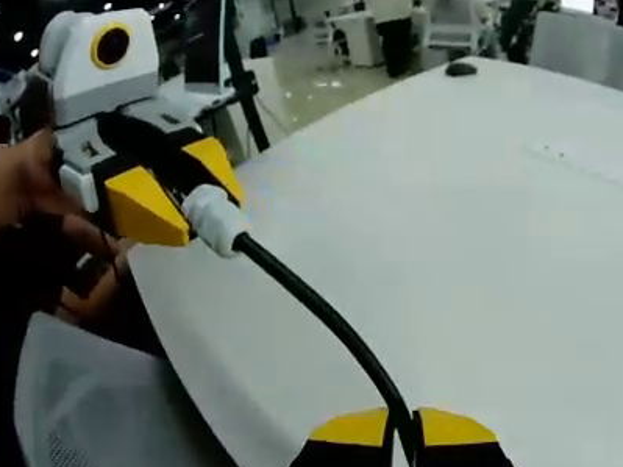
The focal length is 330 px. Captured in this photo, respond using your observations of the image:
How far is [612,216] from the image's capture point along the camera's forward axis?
0.29 meters

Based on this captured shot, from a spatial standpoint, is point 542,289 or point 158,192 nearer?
point 158,192

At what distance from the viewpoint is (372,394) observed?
0.25 meters

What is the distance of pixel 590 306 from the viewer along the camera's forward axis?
0.737 ft

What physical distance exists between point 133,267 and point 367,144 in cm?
46.4

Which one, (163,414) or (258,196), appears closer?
(163,414)

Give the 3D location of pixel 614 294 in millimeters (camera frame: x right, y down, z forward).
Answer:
(295, 59, 221)

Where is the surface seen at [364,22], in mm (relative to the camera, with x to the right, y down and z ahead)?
(477, -2498, 3313)

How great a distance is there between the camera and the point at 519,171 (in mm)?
408

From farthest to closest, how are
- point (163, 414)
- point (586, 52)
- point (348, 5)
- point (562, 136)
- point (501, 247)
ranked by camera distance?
point (348, 5)
point (586, 52)
point (562, 136)
point (501, 247)
point (163, 414)

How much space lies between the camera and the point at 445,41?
240.1cm

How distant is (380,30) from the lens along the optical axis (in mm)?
3081

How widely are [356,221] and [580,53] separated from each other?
0.96 meters

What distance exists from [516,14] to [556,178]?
2.37m

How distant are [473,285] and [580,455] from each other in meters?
0.20

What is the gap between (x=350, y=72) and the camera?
3.83 meters

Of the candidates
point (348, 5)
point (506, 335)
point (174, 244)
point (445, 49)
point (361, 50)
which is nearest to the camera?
point (174, 244)

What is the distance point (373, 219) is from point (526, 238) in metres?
0.19

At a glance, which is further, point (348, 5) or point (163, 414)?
point (348, 5)

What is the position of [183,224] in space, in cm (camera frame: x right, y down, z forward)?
(-5.2, -0.4, 12.5)

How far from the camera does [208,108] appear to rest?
564 millimetres

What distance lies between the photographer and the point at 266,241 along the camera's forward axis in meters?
0.44

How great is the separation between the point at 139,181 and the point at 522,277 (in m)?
0.33
